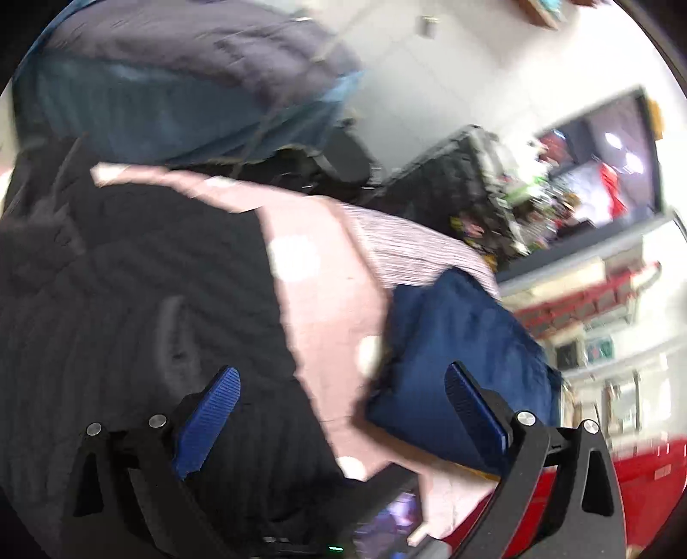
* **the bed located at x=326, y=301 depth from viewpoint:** 375 millimeters
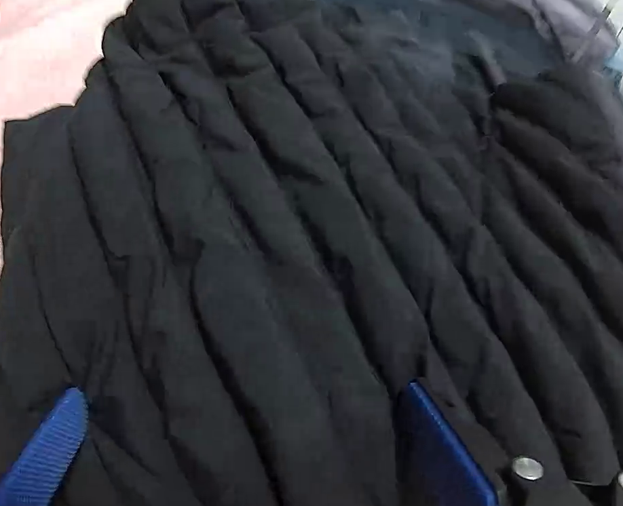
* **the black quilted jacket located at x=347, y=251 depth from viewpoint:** 129 millimeters
